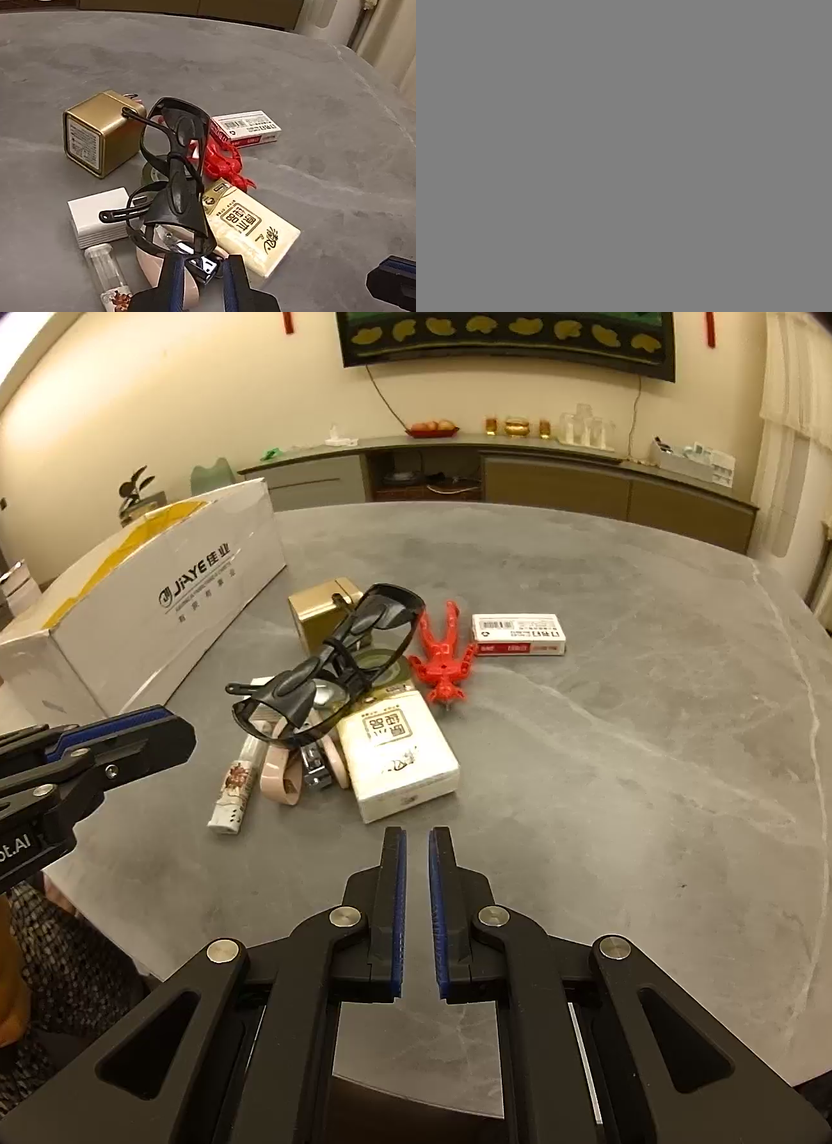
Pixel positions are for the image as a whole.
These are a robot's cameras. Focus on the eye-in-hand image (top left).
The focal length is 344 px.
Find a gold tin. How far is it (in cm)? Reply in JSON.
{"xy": [97, 138], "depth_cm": 23.8}
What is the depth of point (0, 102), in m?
0.290
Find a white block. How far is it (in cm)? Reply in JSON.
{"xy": [87, 212], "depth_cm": 20.8}
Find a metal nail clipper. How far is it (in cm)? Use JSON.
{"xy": [205, 267], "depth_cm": 19.8}
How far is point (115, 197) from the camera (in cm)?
22.2
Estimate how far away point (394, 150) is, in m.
0.404
